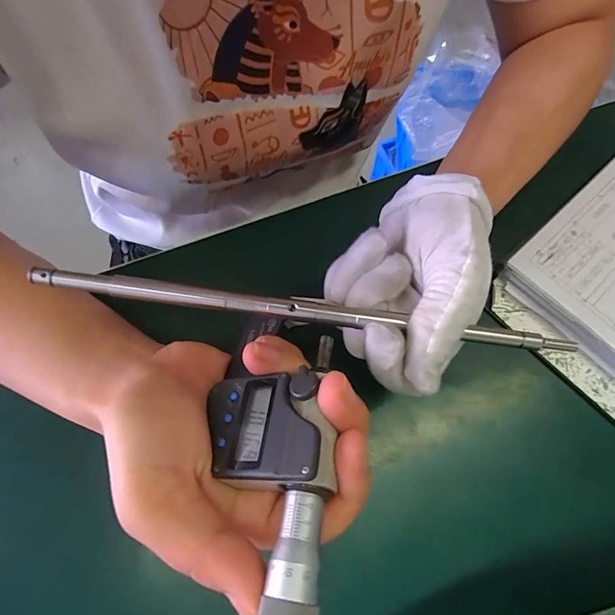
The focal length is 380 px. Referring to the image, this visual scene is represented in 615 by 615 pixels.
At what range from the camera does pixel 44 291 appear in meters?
0.19

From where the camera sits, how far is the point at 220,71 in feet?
0.63

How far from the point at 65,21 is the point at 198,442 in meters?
0.18

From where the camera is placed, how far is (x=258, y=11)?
184mm

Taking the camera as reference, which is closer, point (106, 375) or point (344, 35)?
point (106, 375)

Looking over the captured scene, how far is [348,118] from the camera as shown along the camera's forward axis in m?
0.24

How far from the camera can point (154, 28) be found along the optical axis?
0.17 metres

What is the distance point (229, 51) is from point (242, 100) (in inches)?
0.96

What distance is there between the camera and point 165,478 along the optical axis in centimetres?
13.2

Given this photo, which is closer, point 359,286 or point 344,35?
point 359,286

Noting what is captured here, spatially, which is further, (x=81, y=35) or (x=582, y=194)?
(x=582, y=194)

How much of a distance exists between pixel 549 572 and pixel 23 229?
0.48 metres

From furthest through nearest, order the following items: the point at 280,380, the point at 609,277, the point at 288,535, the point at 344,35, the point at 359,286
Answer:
the point at 609,277 → the point at 344,35 → the point at 359,286 → the point at 280,380 → the point at 288,535

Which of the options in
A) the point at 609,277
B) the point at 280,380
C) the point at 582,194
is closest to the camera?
the point at 280,380

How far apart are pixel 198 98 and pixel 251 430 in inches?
6.41

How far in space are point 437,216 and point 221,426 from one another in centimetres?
13.2

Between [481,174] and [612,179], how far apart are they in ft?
0.40

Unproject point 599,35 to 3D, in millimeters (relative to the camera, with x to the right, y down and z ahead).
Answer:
(186, -173, 247)

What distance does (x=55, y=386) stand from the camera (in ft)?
0.54

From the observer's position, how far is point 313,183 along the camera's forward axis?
0.33 m

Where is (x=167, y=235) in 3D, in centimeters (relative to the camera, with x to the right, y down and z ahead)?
(-11.7, -6.0, 32.1)

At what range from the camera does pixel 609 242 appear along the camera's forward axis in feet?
0.80

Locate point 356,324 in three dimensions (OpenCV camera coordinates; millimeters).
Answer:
(22, 8, 169)
